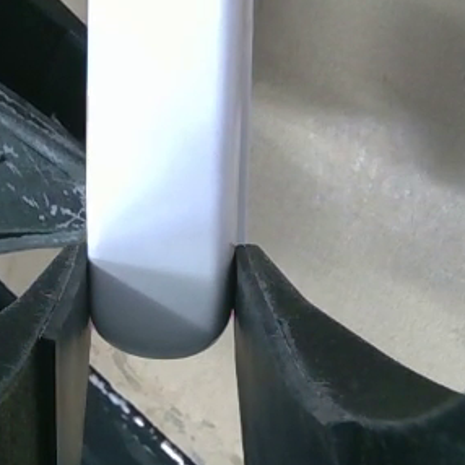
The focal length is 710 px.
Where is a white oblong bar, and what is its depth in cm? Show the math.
Pixel: (169, 10)
Opposite edges: (89, 76), (250, 78)
Apparent size = sqrt((250 - 89)^2 + (78 - 76)^2) = 161 px
Actual size: about 2.9 cm
Distance from the camera = focal length * actual size / apparent size = 710 * 2.9 / 161 = 12.8 cm
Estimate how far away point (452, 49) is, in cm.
19.3
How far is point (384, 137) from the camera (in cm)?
21.2
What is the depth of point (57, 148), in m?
0.15
